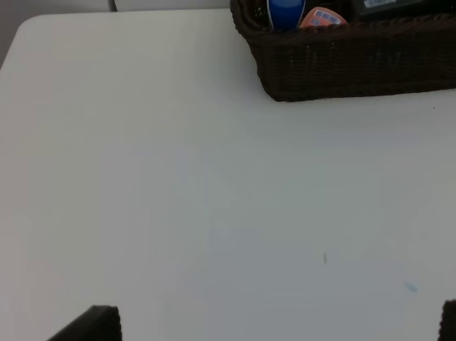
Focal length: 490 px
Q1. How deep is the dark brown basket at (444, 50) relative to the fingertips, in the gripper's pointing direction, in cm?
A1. That'd be 36.7 centimetres.

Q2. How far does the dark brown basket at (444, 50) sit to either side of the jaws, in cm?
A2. 16.0 centimetres right or so.

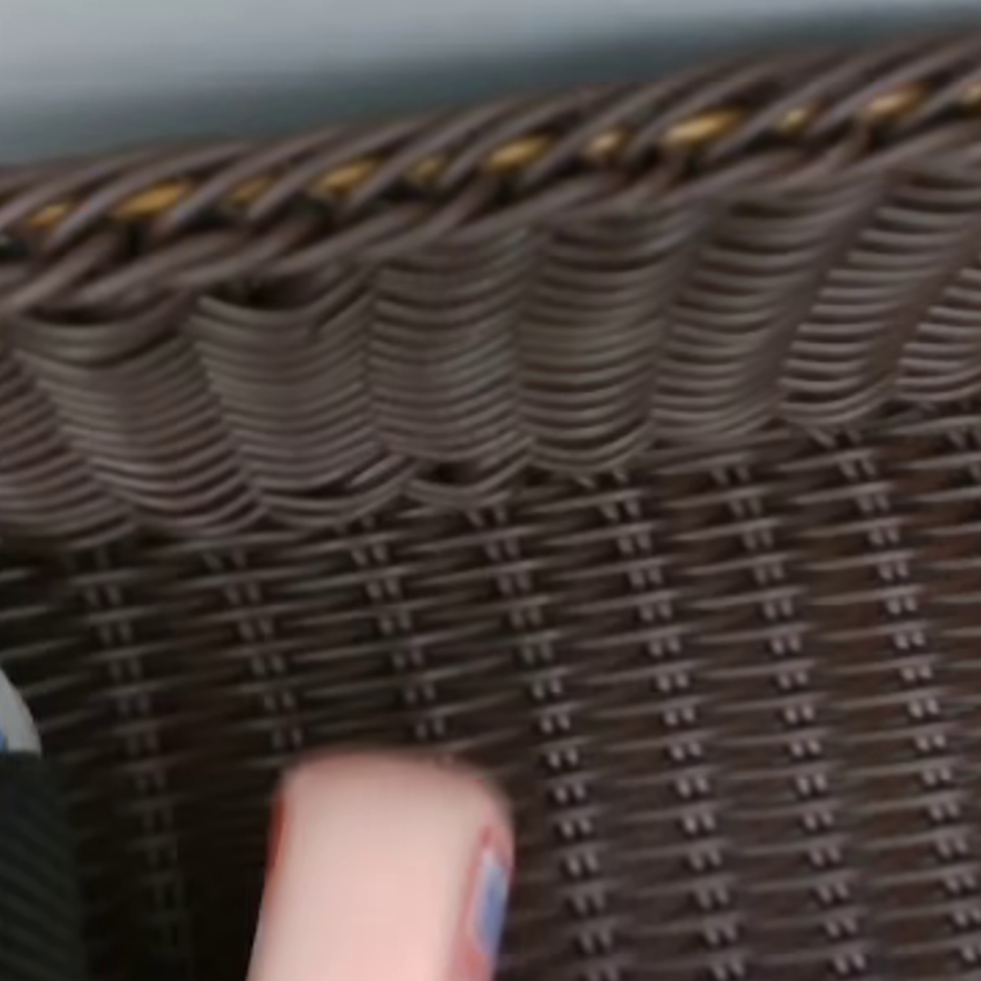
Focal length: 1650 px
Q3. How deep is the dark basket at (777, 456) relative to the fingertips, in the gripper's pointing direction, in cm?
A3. That'd be 14.5 centimetres.

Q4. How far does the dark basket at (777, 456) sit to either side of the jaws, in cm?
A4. 3.7 centimetres right or so.

